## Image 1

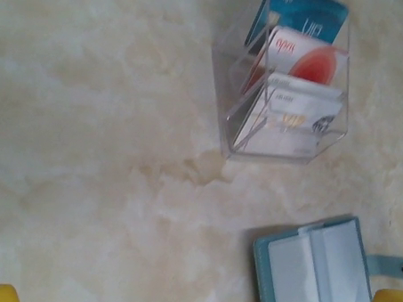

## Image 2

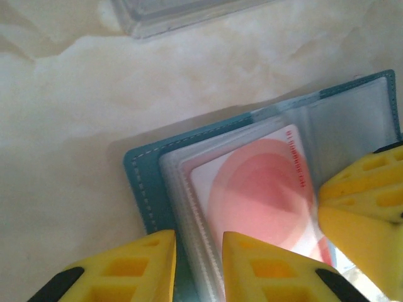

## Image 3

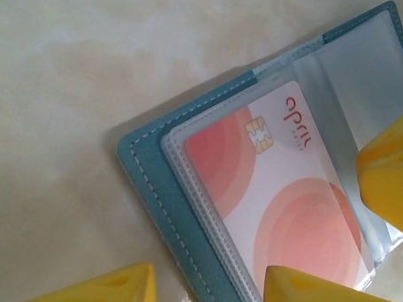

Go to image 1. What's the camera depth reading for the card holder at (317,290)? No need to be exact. approximately 29cm
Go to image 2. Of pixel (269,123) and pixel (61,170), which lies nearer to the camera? pixel (61,170)
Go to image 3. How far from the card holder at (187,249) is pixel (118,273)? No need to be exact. approximately 3cm
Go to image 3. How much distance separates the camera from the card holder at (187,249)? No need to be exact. approximately 11cm
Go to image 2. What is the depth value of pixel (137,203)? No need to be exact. approximately 10cm
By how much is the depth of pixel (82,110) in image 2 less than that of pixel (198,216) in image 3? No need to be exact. 2cm
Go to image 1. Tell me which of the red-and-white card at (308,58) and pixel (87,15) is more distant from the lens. the red-and-white card at (308,58)
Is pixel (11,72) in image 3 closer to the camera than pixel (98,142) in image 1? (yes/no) yes
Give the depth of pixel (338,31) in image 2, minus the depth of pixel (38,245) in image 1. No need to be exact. -4cm
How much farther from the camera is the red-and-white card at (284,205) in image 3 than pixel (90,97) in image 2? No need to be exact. 3cm
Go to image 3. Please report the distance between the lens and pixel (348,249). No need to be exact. approximately 14cm
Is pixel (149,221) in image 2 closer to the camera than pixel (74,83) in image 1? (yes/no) yes
